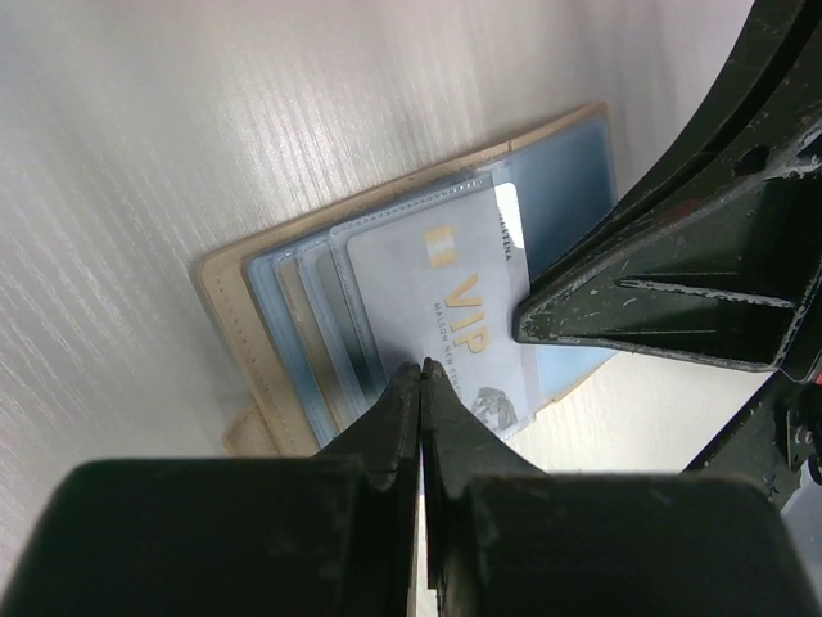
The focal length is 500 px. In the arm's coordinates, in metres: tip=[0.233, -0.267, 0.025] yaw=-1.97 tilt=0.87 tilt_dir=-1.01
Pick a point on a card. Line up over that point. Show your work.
Card: pixel (437, 295)
Going straight down, the gripper lands at: (396, 362)
Error right in the picture ~ 0.009 m
Error up in the picture ~ 0.022 m
Picture right, in the arm's axes = (cos(yaw), sin(yaw)) = (cos(-1.97), sin(-1.97)) = (-0.389, -0.921)
Picture up, in the arm's axes = (-sin(yaw), cos(yaw)) = (0.921, -0.389)
Move = error right * picture right + error up * picture up = 0.009 * (-0.389, -0.921) + 0.022 * (0.921, -0.389) = (0.017, -0.017) m
Target = tip + move = (0.233, -0.267) + (0.017, -0.017) = (0.250, -0.284) m
Length of the move = sqrt(0.017**2 + (-0.017)**2) = 0.024 m
Lined up already (within 0.02 m)? 0.024 >= 0.02, so no
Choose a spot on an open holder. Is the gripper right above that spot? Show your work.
Open holder: pixel (226, 277)
Going straight down, the gripper lands at: (396, 362)
Error right in the picture ~ -0.051 m
Error up in the picture ~ 0.032 m
Picture right, in the arm's axes = (cos(yaw), sin(yaw)) = (cos(-1.97), sin(-1.97)) = (-0.389, -0.921)
Picture up, in the arm's axes = (-sin(yaw), cos(yaw)) = (0.921, -0.389)
Move = error right * picture right + error up * picture up = -0.051 * (-0.389, -0.921) + 0.032 * (0.921, -0.389) = (0.049, 0.035) m
Target = tip + move = (0.233, -0.267) + (0.049, 0.035) = (0.282, -0.232) m
Length of the move = sqrt(0.049**2 + 0.035**2) = 0.060 m
Lined up (within 0.02 m)? 0.060 >= 0.02, so no
